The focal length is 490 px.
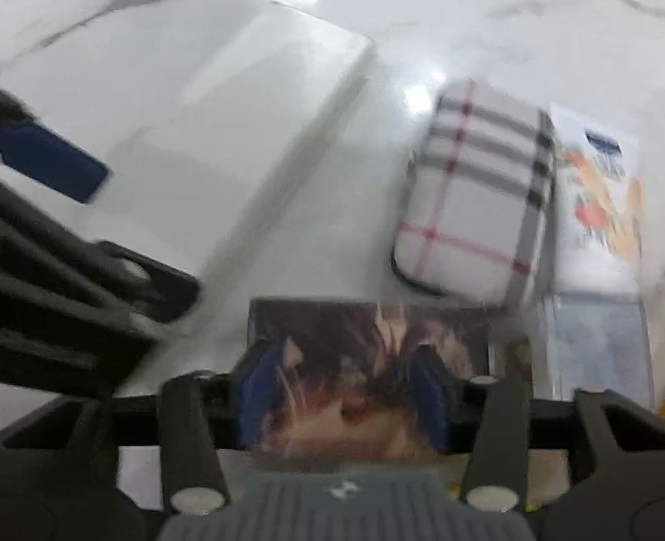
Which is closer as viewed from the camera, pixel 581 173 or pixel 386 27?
pixel 581 173

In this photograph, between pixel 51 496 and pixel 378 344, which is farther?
pixel 378 344

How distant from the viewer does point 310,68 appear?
8.04 inches

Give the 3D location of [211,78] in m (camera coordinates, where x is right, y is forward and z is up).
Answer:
(-0.052, 0.200, 0.082)

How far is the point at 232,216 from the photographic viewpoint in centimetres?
17.9

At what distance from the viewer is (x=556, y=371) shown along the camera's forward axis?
15.1 centimetres

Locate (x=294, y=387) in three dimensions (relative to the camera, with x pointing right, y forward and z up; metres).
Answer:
(-0.013, 0.167, -0.040)

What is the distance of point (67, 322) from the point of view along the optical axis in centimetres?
7.8

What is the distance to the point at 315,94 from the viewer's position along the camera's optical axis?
7.84 inches

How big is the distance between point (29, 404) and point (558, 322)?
20.9 cm

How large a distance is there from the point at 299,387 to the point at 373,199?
92 mm

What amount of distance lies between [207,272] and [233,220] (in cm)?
2.1

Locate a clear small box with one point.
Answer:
(599, 344)

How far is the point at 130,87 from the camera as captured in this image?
23.2 cm

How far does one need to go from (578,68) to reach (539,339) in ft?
0.614

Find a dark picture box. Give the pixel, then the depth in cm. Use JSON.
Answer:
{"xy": [367, 375], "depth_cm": 16.9}

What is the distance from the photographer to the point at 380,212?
0.216 meters

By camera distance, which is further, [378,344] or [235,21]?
[235,21]

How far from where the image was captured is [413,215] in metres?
0.194
